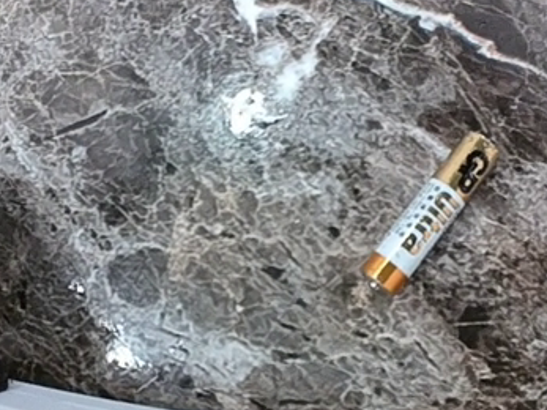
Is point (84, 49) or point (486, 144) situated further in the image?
point (84, 49)

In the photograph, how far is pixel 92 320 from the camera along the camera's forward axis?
0.445ft

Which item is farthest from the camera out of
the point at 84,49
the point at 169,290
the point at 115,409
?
the point at 84,49

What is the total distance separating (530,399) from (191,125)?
4.34 inches

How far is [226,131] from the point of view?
140 mm

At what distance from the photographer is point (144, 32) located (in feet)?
0.50

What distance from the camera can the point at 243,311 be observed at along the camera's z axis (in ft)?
0.42

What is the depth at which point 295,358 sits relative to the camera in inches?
4.88

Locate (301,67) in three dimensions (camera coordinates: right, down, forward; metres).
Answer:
(0.007, -0.037, 0.140)

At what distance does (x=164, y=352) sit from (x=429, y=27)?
110mm

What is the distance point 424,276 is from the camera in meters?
0.12

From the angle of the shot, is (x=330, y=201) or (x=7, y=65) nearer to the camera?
(x=330, y=201)

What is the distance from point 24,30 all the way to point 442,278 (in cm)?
15.0

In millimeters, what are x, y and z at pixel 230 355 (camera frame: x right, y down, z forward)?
(-10, 36, 127)

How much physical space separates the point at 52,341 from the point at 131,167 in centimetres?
5.2

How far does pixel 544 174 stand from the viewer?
12.3 cm

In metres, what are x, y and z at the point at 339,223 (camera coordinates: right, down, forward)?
(0.016, 0.004, 0.129)

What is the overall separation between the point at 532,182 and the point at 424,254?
3.5 cm

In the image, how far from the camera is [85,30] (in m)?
0.16

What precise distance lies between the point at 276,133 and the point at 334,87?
0.02 meters

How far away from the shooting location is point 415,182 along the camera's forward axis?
128 millimetres

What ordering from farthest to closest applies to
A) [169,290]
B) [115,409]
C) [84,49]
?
[84,49], [169,290], [115,409]
